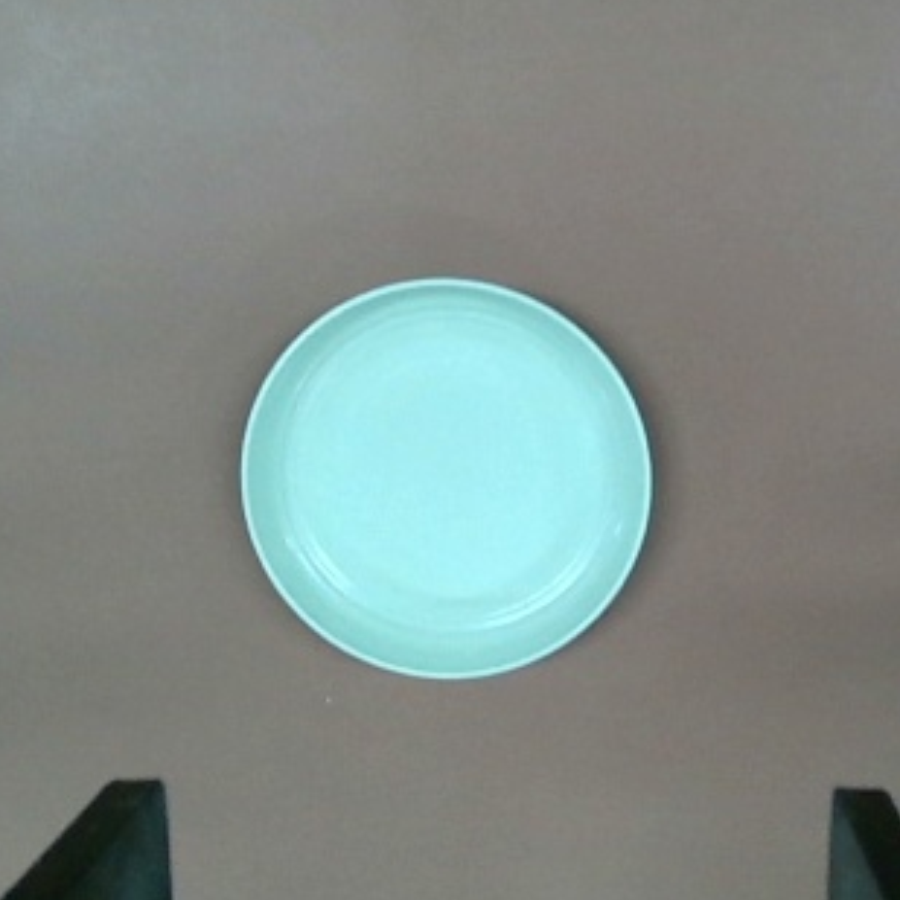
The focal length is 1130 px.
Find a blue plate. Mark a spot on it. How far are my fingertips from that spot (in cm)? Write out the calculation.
Where the fingertips would meet: at (509, 813), depth: about 16.4 cm
Blue plate: at (444, 455), depth: about 56.4 cm
Forward = object depth - fingertip depth = 56.4 - 16.4 = 40.0 cm
Right of the fingertips: about -5.9 cm
Down from the fingertips: about -3.4 cm
Straight-line distance = sqrt(forward^2 + right^2 + down^2) = sqrt(40.0^2 + (-5.9)^2 + (-3.4)^2) = 40.6 cm
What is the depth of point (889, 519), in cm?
57.2
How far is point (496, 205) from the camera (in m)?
0.548
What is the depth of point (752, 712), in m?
0.590
